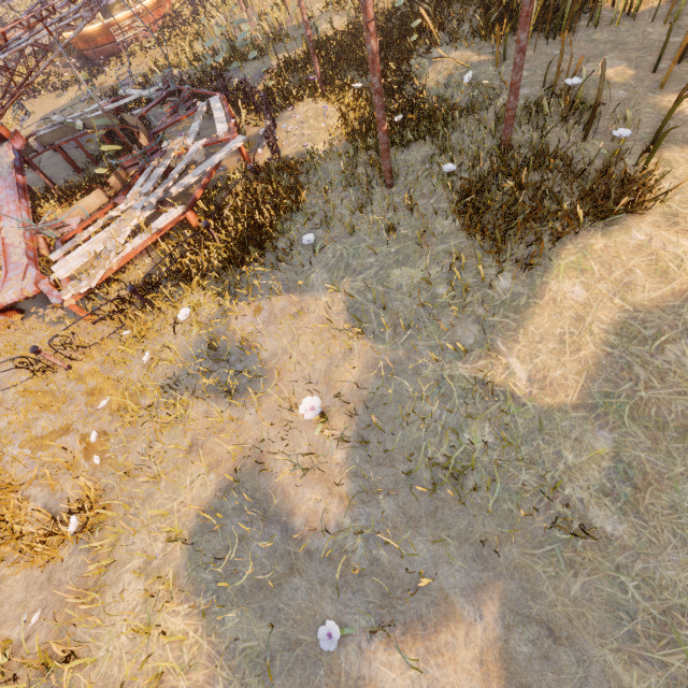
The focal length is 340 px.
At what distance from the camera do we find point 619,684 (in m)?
2.82

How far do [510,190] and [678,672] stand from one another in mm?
5953

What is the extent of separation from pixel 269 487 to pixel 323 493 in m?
0.77

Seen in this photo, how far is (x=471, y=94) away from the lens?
26.7 ft

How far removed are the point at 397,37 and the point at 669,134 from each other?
8.93 meters

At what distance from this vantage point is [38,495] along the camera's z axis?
561 cm

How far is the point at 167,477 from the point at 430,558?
143 inches

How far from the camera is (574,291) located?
4594mm

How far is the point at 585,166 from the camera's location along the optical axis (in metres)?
5.58

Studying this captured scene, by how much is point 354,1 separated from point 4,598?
2289 cm

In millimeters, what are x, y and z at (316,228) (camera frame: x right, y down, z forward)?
(-520, -2193, 6527)

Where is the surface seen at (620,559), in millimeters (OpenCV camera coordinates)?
(2587, 2014, 3215)

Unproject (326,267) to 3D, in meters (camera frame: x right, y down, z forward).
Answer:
(-0.32, -1.37, 6.12)

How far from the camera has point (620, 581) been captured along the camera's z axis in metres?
3.14

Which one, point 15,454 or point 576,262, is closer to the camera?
point 576,262

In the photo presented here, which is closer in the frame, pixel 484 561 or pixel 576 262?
pixel 484 561

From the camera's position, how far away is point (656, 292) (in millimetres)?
4324

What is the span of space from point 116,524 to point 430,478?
14.6ft

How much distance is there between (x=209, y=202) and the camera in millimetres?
8430

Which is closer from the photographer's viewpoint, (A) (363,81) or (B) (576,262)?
(B) (576,262)

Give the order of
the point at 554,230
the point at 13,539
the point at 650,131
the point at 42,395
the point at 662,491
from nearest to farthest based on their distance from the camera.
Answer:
the point at 662,491
the point at 554,230
the point at 13,539
the point at 650,131
the point at 42,395

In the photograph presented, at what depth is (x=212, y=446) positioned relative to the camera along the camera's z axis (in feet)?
16.6

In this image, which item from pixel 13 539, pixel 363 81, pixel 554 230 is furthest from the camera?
pixel 363 81
